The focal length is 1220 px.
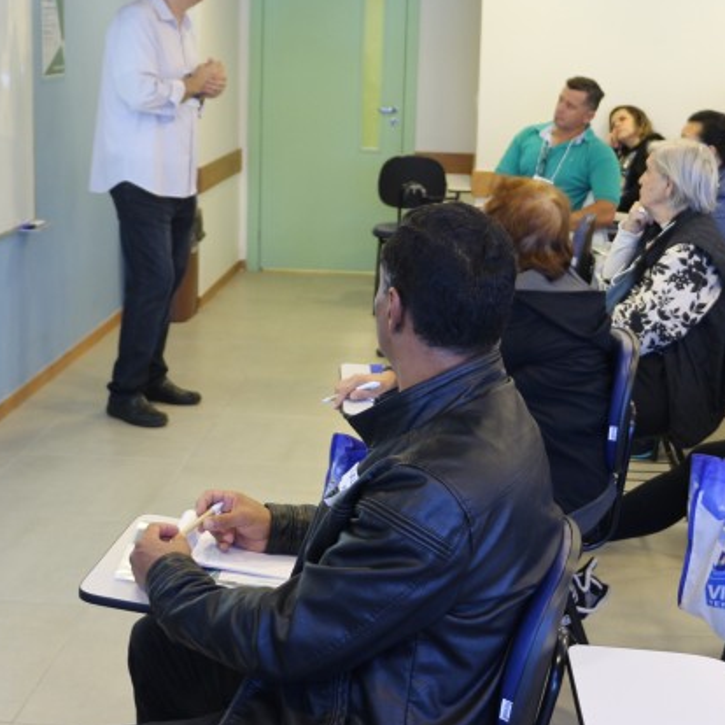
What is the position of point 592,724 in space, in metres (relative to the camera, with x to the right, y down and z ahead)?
(0.29, 0.45, 1.53)

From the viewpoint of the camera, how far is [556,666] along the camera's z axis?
1.71 m

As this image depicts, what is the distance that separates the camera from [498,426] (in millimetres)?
1619

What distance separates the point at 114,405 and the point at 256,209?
3228mm

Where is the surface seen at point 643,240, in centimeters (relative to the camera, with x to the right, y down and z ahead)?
(92, -40, 397)

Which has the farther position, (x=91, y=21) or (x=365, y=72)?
(x=365, y=72)

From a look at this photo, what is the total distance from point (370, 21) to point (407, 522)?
6418 mm

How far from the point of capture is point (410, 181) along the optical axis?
6758mm

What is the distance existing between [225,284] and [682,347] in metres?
4.40

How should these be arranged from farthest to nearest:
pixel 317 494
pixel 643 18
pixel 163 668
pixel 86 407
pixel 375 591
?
pixel 643 18 > pixel 86 407 > pixel 317 494 > pixel 163 668 > pixel 375 591

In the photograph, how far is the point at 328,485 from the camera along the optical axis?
2.23 m

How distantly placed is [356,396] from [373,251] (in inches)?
198

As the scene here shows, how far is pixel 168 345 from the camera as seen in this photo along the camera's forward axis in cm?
600

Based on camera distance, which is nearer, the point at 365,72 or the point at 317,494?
the point at 317,494

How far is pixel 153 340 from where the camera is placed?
188 inches

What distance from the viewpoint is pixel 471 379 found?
1.66m

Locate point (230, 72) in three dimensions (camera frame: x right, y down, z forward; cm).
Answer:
(-79, -173, 729)

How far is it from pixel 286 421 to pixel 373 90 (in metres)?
3.34

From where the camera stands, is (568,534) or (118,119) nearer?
(568,534)

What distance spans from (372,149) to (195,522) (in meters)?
5.97

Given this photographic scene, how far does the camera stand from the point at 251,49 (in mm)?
7577

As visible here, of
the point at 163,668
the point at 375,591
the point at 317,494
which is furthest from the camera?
the point at 317,494

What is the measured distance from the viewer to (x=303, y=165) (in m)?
7.73
